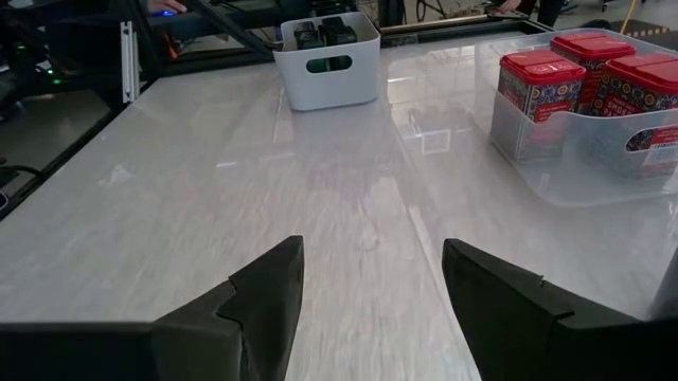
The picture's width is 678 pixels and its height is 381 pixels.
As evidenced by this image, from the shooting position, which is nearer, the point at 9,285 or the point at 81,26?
the point at 9,285

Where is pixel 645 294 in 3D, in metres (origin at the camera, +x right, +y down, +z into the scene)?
(0.183, 0.062, 0.204)

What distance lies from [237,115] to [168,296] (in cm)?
30.0

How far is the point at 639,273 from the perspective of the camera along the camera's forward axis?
0.216 metres

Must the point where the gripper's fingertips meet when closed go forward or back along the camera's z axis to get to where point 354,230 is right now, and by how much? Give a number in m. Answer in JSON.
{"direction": "forward", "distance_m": 0.166}

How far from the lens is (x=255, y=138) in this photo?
41.7 cm

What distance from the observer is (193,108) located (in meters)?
0.517

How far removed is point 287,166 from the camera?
1.180 ft

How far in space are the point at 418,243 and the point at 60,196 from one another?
0.373 metres

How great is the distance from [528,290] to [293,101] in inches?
17.42

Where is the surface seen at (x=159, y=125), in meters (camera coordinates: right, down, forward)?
(-0.259, -0.095, 0.480)

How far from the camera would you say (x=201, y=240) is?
11.15 inches

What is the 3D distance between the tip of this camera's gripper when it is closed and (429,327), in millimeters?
120

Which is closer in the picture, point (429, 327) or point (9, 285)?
point (429, 327)

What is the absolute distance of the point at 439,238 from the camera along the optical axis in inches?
10.17

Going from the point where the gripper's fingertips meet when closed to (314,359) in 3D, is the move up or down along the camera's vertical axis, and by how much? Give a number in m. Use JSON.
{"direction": "down", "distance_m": 0.077}

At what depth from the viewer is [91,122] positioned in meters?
0.581

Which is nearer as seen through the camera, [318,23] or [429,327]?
[429,327]

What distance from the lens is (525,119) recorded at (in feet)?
0.978

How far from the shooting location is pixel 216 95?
0.553m

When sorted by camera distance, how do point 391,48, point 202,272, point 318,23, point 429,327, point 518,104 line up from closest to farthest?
point 429,327 → point 202,272 → point 518,104 → point 318,23 → point 391,48

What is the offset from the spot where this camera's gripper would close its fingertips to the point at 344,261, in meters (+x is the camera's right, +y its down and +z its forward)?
(-0.009, 0.032, 0.140)

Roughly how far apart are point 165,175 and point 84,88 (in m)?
0.543

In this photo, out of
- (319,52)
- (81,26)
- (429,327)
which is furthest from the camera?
(81,26)

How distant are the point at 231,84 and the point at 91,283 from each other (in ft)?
1.374

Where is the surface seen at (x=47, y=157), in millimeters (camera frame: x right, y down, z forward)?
(-420, -50, 480)

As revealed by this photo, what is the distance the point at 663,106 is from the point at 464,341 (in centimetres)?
23.5
